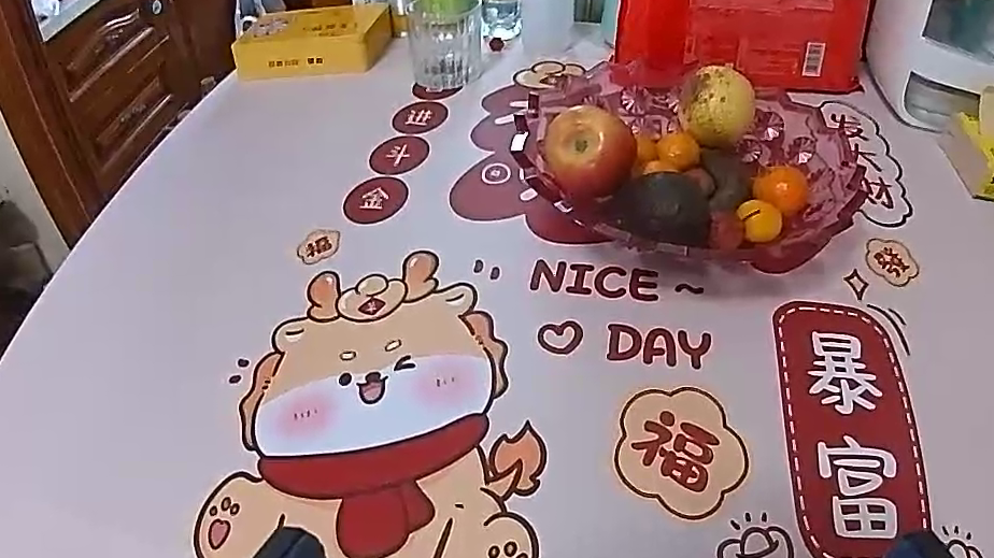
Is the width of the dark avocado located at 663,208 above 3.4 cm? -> yes
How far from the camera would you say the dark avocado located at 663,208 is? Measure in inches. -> 17.0 in from the camera.
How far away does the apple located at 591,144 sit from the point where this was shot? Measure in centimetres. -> It's about 45.4 cm away.
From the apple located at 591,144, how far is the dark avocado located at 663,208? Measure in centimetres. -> My estimate is 7.4 cm.
